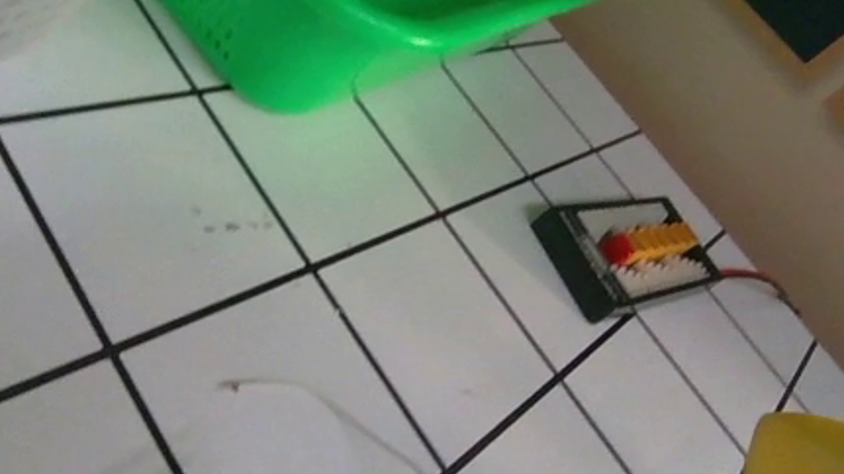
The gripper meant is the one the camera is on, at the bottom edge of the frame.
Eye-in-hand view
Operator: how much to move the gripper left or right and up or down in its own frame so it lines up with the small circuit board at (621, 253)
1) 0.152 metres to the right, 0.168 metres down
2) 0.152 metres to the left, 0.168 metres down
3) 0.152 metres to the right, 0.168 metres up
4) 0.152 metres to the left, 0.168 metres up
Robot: 1)
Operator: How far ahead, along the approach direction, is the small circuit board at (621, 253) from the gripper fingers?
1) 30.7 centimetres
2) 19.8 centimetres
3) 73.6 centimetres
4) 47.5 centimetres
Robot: 1)
